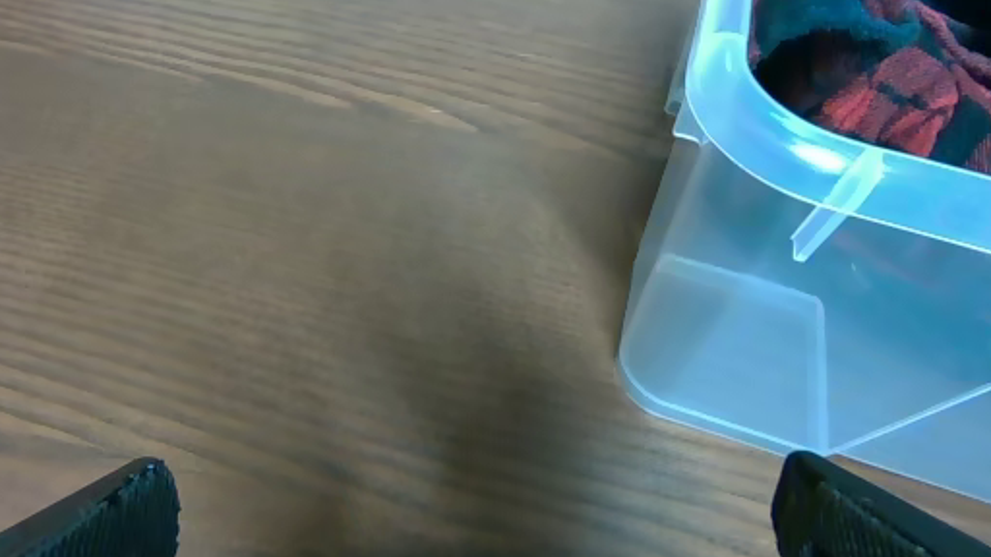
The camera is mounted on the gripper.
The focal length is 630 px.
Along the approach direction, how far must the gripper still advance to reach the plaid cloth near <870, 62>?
9.7 cm.
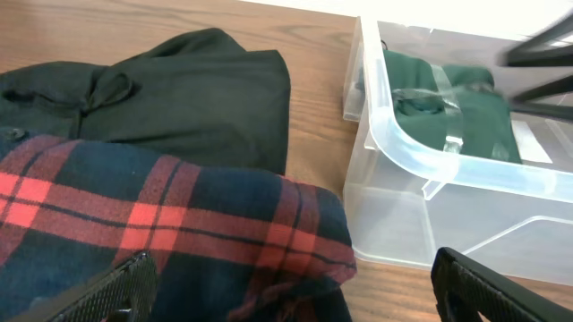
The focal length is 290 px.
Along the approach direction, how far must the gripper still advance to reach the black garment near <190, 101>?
17.7 cm.
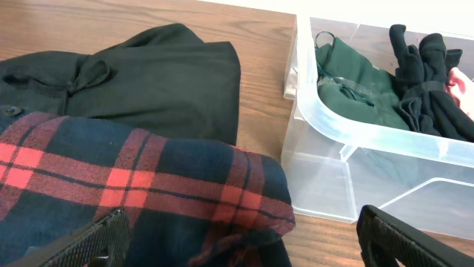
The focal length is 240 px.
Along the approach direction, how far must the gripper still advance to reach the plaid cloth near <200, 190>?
6.9 cm.
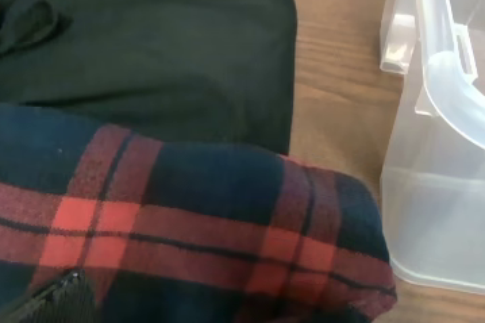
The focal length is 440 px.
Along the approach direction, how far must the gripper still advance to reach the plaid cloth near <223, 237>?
6.6 cm.
